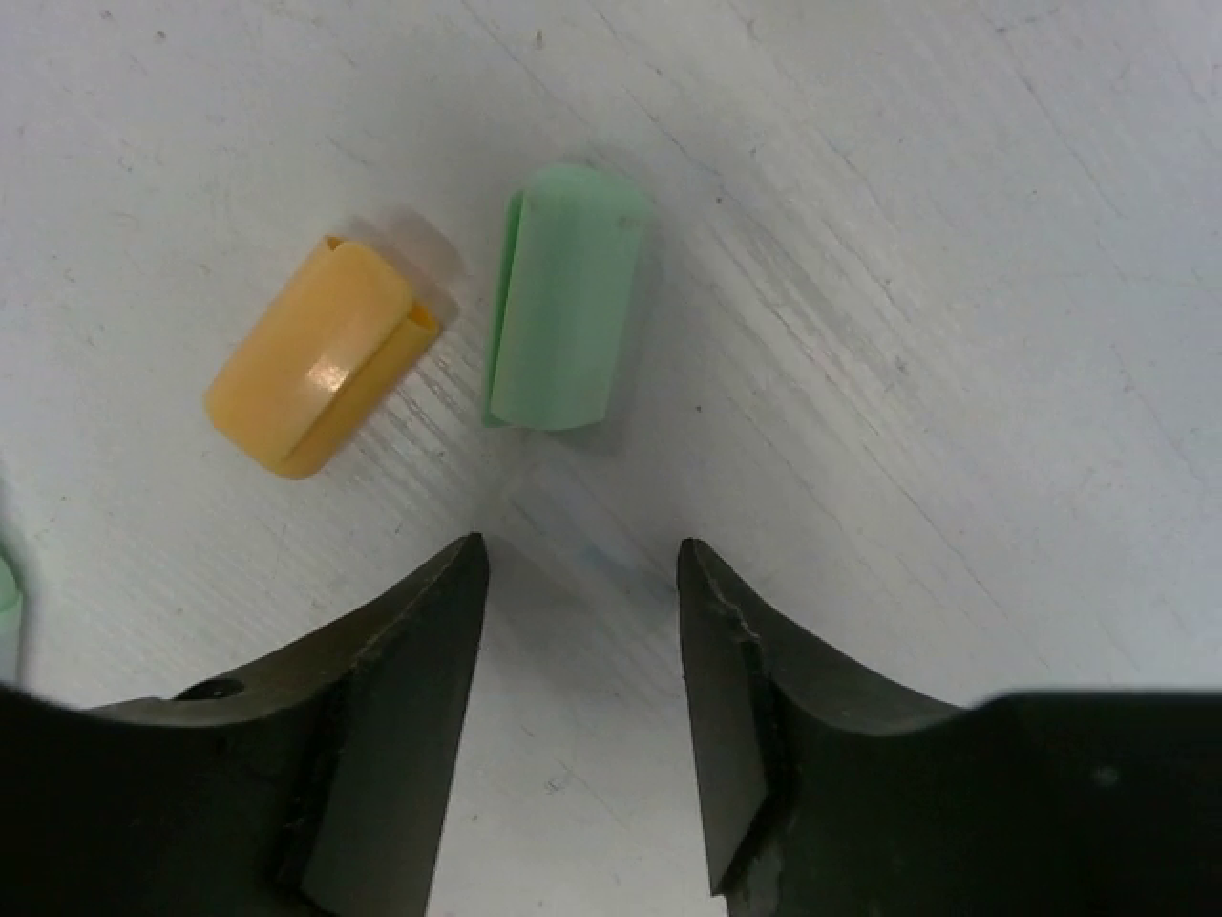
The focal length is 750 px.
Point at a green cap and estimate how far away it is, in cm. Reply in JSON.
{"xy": [564, 297], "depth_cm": 11.6}
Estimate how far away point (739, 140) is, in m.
0.125
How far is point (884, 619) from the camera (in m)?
0.155
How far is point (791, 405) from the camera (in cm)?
14.0
